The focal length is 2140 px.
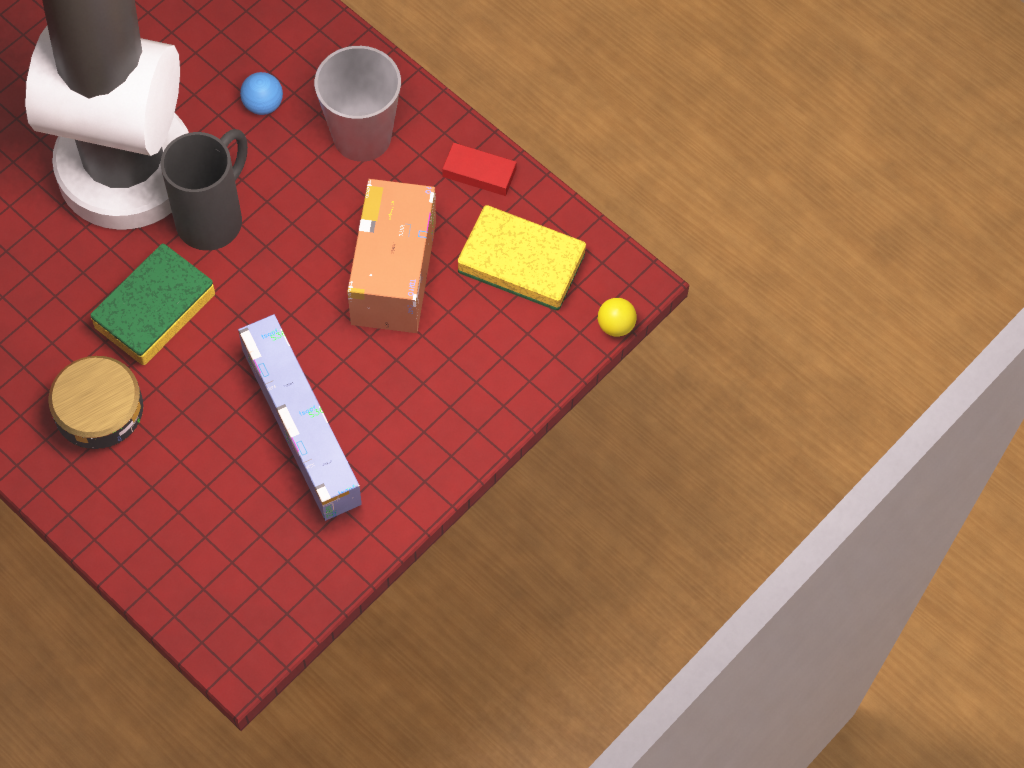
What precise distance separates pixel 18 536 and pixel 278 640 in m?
0.884

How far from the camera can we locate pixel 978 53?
306.7 cm

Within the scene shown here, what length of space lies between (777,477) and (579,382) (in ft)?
2.560

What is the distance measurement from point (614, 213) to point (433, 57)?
14.05 inches

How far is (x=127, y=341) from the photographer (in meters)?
2.041

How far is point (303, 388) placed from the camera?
2.001 metres

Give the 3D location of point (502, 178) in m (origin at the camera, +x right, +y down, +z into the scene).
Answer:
(-0.009, -0.205, 2.138)

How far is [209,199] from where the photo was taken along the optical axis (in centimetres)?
203.0

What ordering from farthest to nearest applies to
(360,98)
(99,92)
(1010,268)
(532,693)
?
(1010,268) → (532,693) → (360,98) → (99,92)

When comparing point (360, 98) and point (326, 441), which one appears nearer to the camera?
point (326, 441)

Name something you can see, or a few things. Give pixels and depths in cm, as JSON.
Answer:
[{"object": "sponge", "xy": [521, 257], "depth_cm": 209.1}, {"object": "mug", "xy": [213, 204], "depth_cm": 204.1}]

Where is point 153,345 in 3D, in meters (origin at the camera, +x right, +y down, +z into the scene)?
(-0.343, -0.037, 2.048)

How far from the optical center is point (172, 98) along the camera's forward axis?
2.045 metres

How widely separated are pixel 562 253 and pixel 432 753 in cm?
79.3

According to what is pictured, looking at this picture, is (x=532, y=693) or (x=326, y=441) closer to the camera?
(x=326, y=441)

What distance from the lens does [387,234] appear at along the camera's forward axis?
2.046m

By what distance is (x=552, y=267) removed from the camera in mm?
2087

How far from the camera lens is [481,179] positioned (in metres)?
2.137
